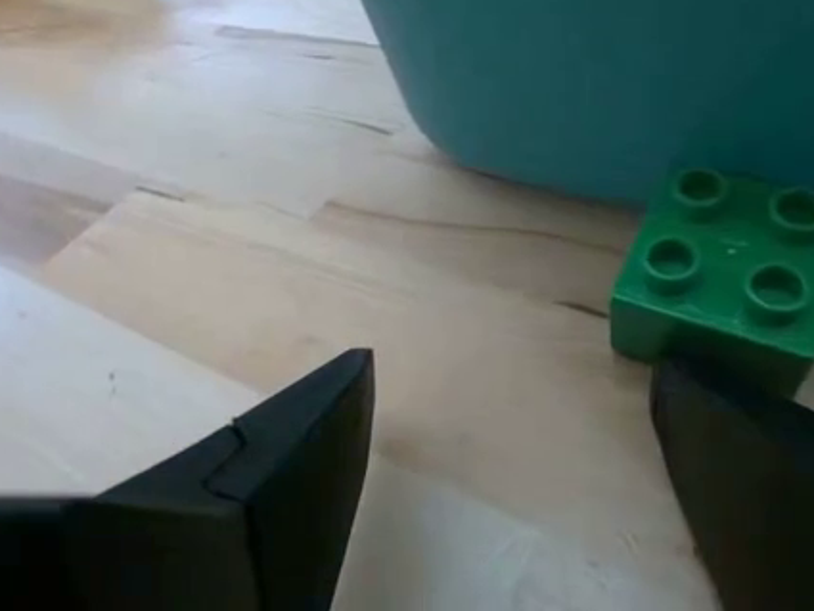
Could you tell me the side and height adjustment to line the gripper up with the green block?
A: 3.4 cm to the right, 1.9 cm up
B: 3.4 cm to the left, 1.9 cm up
A
